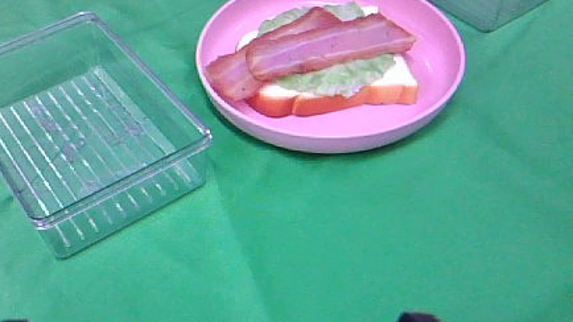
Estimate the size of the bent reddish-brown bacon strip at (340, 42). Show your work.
True size ≈ 13.2 cm
Edge pixels: (248, 63), (404, 29)
Size in the image = √((404 - 248)² + (63 - 29)²) = 160 px
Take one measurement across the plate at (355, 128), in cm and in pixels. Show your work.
True size ≈ 20.8 cm
Edge pixels: (196, 62), (464, 62)
Size in the image = 464 - 196 = 268 px
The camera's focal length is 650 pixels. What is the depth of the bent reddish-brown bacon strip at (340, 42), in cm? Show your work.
Distance = focal length × true size / size in the image = 650 × 13.2 / 160 = 53.6 cm
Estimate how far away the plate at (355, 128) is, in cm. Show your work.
Distance = focal length × true size / size in the image = 650 × 20.8 / 268 = 50.4 cm
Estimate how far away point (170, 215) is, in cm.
46.1
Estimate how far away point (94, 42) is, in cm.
55.5
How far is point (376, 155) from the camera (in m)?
0.486
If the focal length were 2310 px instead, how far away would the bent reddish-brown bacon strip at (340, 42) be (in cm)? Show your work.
Distance = focal length × true size / size in the image = 2310 × 13.2 / 160 = 190.6 cm
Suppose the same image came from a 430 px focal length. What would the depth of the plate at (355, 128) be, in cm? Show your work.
Distance = focal length × true size / size in the image = 430 × 20.8 / 268 = 33.4 cm
